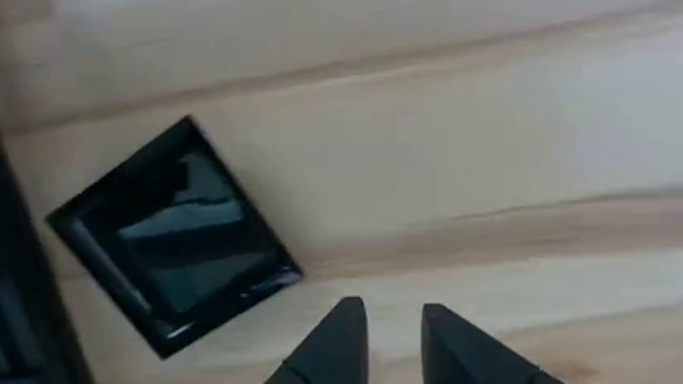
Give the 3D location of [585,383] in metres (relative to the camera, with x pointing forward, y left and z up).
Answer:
(0.193, -0.092, -0.072)

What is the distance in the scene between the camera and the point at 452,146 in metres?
0.176

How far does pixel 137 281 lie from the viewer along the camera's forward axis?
7.59 inches

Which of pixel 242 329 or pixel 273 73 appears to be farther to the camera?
pixel 242 329

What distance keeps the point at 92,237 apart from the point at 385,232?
10.5 cm

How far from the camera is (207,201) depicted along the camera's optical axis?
18.4 centimetres

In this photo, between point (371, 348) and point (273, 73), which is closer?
point (273, 73)

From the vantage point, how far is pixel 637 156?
0.564ft

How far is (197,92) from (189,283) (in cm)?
6.7

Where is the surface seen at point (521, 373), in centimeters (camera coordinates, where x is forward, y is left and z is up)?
(7.2, -2.5, -2.5)

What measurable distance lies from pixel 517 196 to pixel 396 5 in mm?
73

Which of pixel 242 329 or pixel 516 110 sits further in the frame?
pixel 242 329

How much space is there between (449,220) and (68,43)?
139 millimetres

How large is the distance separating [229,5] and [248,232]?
0.074 m

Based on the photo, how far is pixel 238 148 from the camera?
0.182 meters

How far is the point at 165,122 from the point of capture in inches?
7.14

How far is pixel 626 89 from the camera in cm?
16.7

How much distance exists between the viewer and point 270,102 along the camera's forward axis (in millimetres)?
177

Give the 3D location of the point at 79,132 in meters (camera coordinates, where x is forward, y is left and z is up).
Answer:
(0.185, 0.090, 0.020)

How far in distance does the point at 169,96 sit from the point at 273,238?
5.9 centimetres

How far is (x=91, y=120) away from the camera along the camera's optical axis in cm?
18.3
